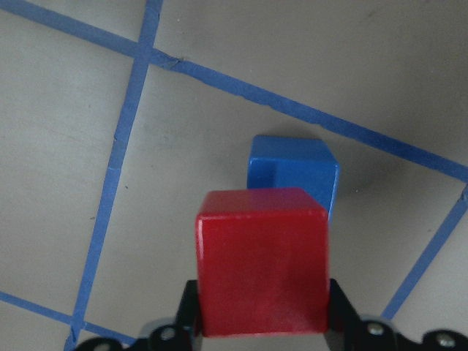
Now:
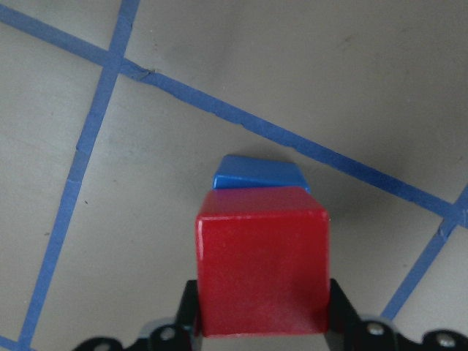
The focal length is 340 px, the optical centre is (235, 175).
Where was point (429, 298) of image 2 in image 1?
[453, 259]
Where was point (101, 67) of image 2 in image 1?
[132, 59]
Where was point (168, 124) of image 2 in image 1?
[199, 109]
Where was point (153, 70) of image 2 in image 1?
[182, 58]
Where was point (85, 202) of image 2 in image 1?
[126, 187]
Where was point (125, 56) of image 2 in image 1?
[154, 46]
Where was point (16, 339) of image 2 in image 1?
[71, 314]
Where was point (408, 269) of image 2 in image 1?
[433, 233]
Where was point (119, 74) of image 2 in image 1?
[150, 65]
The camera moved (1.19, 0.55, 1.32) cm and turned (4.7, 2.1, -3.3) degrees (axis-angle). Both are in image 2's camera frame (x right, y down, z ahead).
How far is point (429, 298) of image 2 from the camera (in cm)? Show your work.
Same point in image 1: (453, 259)
Lens distortion: small
With the camera's turn undone = (453, 259) rotated by (-4.7, -2.1, 3.3) degrees = (435, 299)
Disparity in x = 435 - 429 = 6 px, too small to triangulate
Estimated depth ≈ 23.7 cm
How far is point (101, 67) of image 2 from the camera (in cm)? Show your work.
Same point in image 1: (132, 59)
Lens distortion: small
With the camera's turn undone = (132, 59) rotated by (-4.7, -2.1, 3.3) degrees = (127, 82)
Disparity in x = 127 - 101 = 26 px
Pixels from centre = 127 - 235 = -108 px
Depth = (focal length × move right - pixels from centre × move ahead) / disparity = (340 × 1.19 - (-108) × 1.32) / 26 = (404.6 - (-142.56)) / 26 = 547.16 / 26 = 21.0 cm
